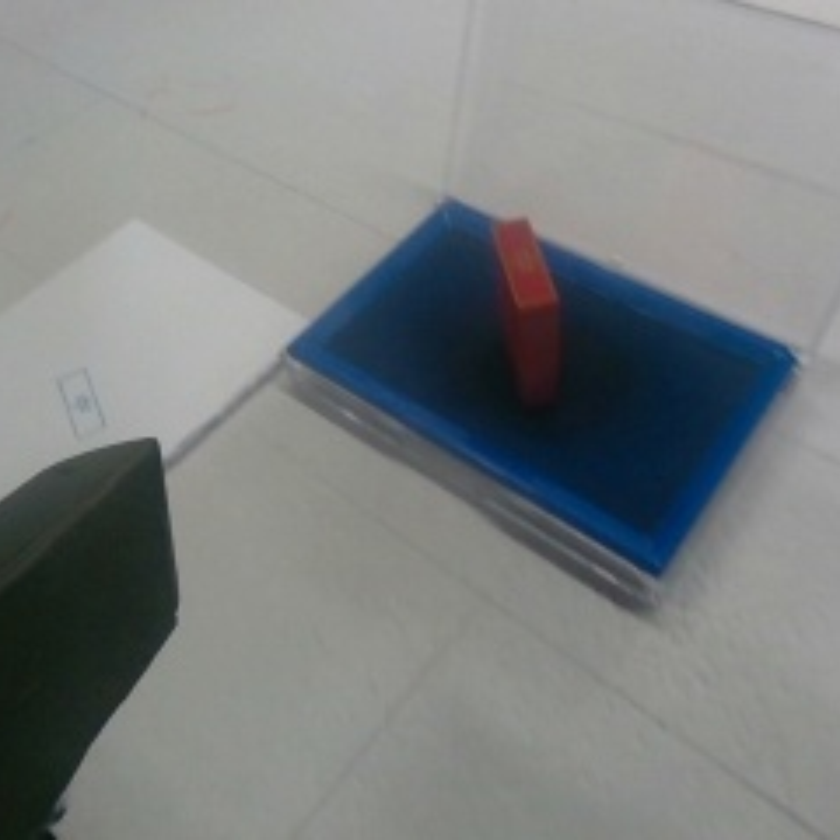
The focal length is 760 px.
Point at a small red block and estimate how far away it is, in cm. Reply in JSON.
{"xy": [526, 309], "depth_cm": 18.3}
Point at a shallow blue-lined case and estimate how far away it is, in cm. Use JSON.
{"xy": [649, 449], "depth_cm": 20.6}
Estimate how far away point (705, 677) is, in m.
0.185
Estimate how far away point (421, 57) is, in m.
0.357
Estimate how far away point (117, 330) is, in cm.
26.9
